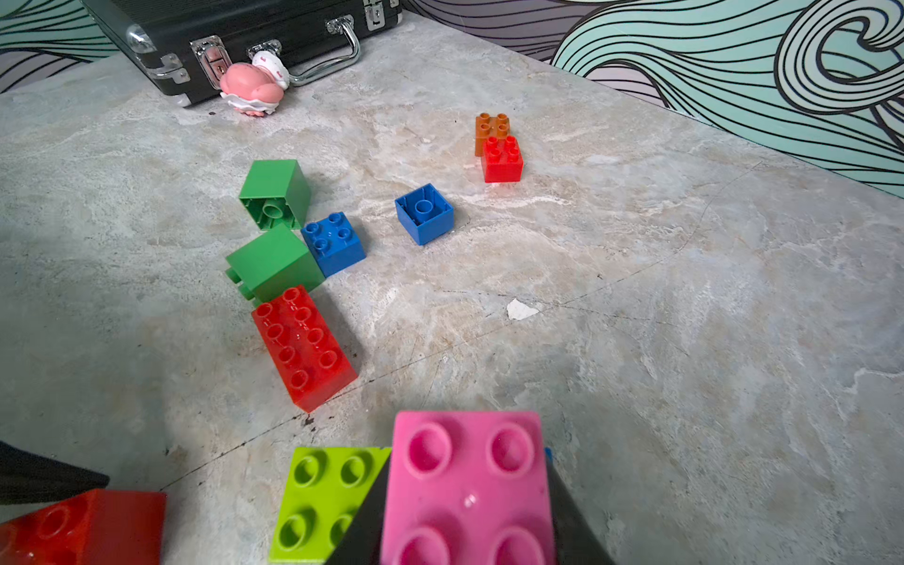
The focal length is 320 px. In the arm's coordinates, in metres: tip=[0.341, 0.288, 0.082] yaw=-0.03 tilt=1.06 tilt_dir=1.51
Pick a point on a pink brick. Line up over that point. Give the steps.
Pink brick: at (468, 484)
Where the gripper would land: (462, 460)
Gap right in the image ~ -0.001 m
Gap up in the image ~ -0.007 m
Image right, in the arm's axes = (cos(yaw), sin(yaw)) = (cos(-0.03), sin(-0.03)) = (1.000, -0.030)
Image up, in the arm's axes = (-sin(yaw), cos(yaw)) = (0.030, 1.000)
Move = gap right * image right + gap up * image up = -0.001 * (1.000, -0.030) + (-0.007) * (0.030, 1.000) = (-0.001, -0.007) m
Target = tip + move = (0.341, 0.288) + (-0.001, -0.007) = (0.340, 0.281) m
Distance to move = sqrt((-0.001)**2 + (-0.007)**2) = 0.007 m
Lined up before moving (within 0.02 m)? 0.007 < 0.02, so yes
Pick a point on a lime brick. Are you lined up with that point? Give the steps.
Lime brick: at (320, 499)
Where the gripper would land: (462, 460)
Gap right in the image ~ -0.048 m
Gap up in the image ~ -0.009 m
Image right, in the arm's axes = (cos(yaw), sin(yaw)) = (cos(-0.03), sin(-0.03)) = (1.000, -0.030)
Image up, in the arm's axes = (-sin(yaw), cos(yaw)) = (0.030, 1.000)
Move = gap right * image right + gap up * image up = -0.048 * (1.000, -0.030) + (-0.009) * (0.030, 1.000) = (-0.048, -0.008) m
Target = tip + move = (0.341, 0.288) + (-0.048, -0.008) = (0.293, 0.280) m
Distance to move = sqrt((-0.048)**2 + (-0.008)**2) = 0.049 m
Lined up (within 0.02 m)? 0.049 >= 0.02, so no
